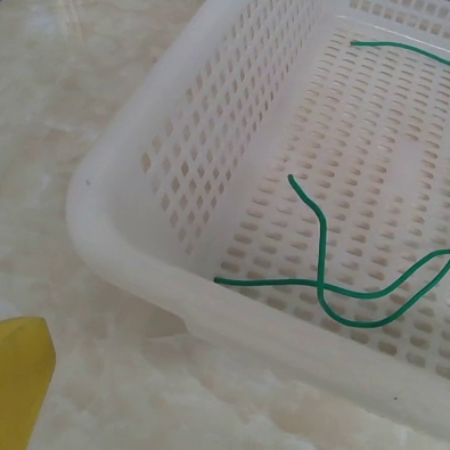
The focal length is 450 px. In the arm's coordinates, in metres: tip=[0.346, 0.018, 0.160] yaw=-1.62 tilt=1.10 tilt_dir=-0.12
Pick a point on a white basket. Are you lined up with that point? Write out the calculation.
White basket: pixel (262, 96)
Going straight down, the gripper lands at: (230, 436)
Offset right in the image ≈ 0.007 m
Offset up in the image ≈ 0.191 m
Image right, in the arm's axes = (cos(yaw), sin(yaw)) = (cos(-1.62), sin(-1.62)) = (-0.049, -0.999)
Image up, in the arm's axes = (-sin(yaw), cos(yaw)) = (0.999, -0.049)
Move = offset right × image right + offset up × image up = 0.007 × (-0.049, -0.999) + 0.191 × (0.999, -0.049) = (0.190, -0.016) m
New position = tip + move = (0.346, 0.018) + (0.190, -0.016) = (0.536, 0.002) m
Distance to move = √(0.190² + (-0.016)²) = 0.191 m
Lined up (within 0.02 m)? 0.191 ≥ 0.02, so no
